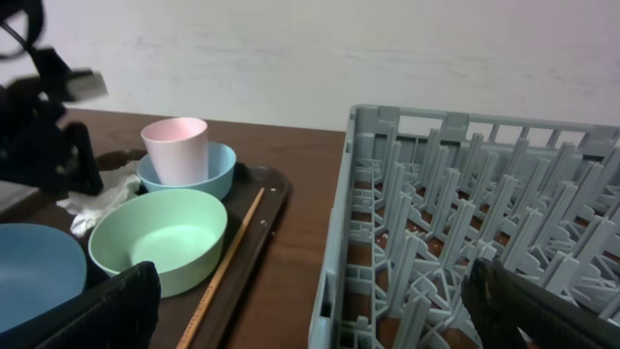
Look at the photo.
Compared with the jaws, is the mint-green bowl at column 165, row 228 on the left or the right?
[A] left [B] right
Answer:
A
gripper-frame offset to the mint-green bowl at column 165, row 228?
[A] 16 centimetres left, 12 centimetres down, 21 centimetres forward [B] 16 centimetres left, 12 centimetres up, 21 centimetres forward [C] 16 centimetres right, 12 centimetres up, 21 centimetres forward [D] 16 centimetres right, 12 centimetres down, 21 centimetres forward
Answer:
A
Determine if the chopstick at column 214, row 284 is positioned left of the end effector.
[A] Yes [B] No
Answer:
A
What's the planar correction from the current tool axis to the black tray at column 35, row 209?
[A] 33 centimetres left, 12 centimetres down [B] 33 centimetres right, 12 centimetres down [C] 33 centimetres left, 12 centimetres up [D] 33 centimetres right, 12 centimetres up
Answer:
A
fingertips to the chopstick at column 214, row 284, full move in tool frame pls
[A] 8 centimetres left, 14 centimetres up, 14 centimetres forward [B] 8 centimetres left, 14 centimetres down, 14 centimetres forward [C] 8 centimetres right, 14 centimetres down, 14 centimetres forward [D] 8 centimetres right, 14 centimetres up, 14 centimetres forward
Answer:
B
